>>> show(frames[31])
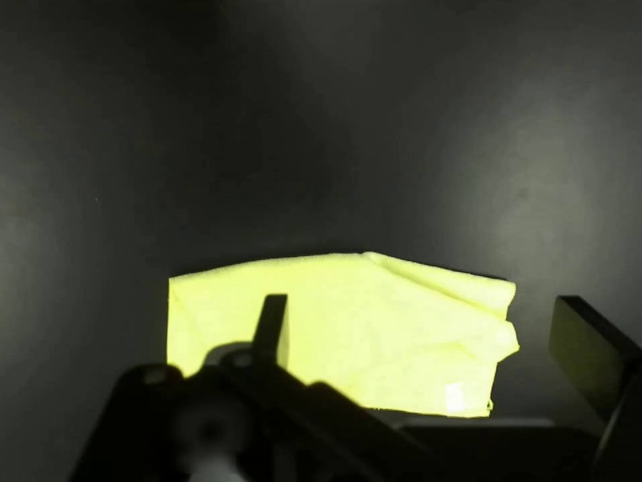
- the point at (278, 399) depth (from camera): 9 cm
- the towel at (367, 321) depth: 53 cm
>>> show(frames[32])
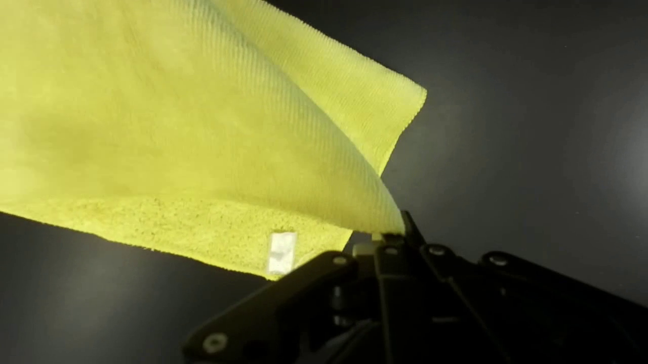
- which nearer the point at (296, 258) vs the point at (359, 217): the point at (359, 217)
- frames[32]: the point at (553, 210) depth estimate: 30 cm
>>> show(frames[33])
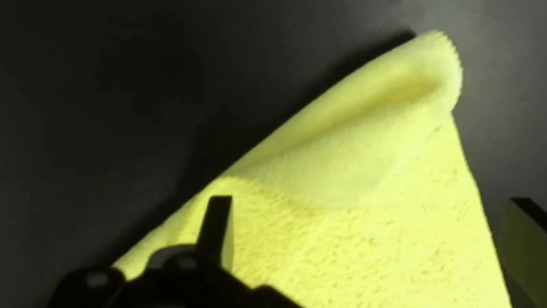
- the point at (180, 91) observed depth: 20 cm
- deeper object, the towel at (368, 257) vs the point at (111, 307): the towel at (368, 257)
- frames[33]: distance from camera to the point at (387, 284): 23 cm
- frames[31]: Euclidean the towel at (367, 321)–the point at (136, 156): 29 cm
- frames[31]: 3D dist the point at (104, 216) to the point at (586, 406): 58 cm
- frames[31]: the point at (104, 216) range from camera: 49 cm
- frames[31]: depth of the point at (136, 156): 48 cm
